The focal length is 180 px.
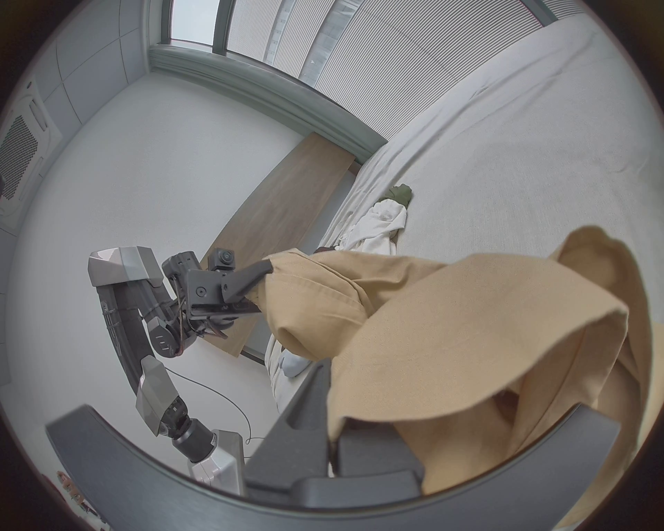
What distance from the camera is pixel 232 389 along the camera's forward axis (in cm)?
76.1

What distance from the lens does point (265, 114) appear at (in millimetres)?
1106

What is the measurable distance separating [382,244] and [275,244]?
70.0cm

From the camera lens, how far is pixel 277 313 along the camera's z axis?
12.4cm

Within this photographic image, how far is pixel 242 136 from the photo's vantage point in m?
1.01

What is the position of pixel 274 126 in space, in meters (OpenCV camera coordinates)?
(-0.439, -1.080, 1.130)

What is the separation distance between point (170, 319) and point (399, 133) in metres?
1.27

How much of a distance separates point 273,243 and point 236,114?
3.668 ft

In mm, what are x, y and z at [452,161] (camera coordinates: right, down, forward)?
(255, -221, 299)

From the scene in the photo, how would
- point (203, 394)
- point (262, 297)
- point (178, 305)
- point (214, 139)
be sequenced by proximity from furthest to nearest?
point (214, 139) > point (203, 394) > point (178, 305) > point (262, 297)

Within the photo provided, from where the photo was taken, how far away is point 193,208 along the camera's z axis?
81.9cm

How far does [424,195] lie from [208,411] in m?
1.32

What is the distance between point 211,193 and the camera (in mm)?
876

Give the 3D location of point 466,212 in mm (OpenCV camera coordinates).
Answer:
(200, -81, 221)

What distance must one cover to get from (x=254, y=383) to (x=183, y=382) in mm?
394

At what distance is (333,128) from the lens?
105.0cm

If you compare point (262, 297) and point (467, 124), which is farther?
point (467, 124)

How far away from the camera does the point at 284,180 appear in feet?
3.30

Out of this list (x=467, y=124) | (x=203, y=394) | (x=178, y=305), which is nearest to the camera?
(x=178, y=305)

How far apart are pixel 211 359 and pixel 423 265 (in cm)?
103.8

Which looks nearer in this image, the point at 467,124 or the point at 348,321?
the point at 348,321

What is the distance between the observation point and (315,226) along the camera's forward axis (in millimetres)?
1072

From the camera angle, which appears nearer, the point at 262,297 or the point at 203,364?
the point at 262,297
